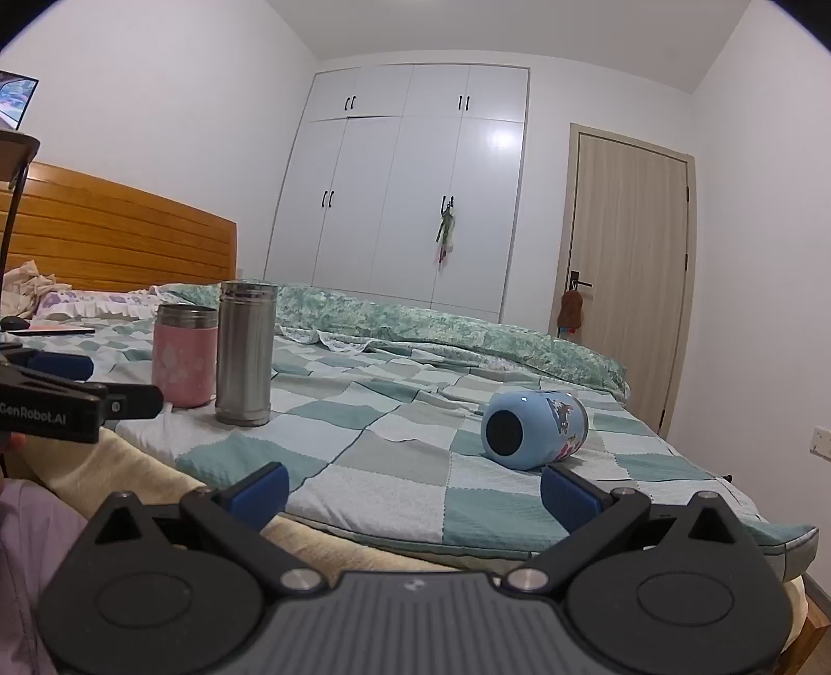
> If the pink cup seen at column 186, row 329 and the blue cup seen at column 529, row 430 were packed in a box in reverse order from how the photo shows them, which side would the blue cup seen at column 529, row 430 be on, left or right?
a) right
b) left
b
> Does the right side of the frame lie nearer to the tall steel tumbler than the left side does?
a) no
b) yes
a
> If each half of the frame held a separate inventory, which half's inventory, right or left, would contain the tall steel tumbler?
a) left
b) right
a
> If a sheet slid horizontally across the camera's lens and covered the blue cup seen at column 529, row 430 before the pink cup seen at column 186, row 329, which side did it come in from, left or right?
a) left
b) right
b
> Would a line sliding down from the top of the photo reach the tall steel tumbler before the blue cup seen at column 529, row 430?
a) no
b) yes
b
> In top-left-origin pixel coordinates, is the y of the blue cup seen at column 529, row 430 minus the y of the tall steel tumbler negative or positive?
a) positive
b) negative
a
